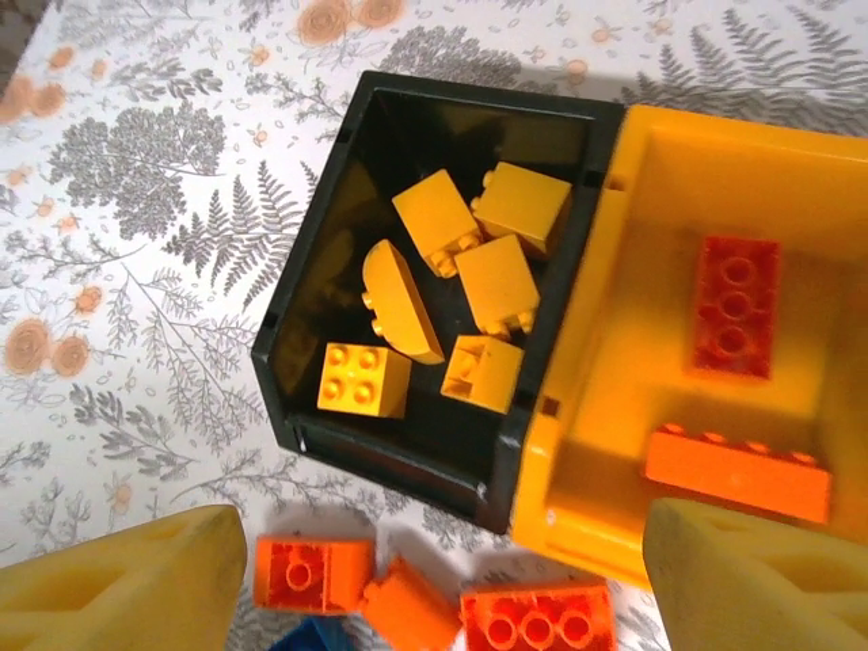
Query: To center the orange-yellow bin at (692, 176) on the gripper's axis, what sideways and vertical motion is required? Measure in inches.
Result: right: 4.2 inches and up: 1.4 inches
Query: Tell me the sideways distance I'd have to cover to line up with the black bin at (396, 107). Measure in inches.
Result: left: 0.8 inches
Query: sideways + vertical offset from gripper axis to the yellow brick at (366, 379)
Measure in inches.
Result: left: 1.3 inches and down: 2.2 inches
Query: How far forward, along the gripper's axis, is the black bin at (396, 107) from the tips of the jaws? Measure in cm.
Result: about 19.9 centimetres
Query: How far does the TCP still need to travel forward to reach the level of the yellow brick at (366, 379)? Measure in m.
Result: about 0.145 metres
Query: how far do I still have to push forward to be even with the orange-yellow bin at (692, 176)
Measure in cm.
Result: about 15.4 centimetres
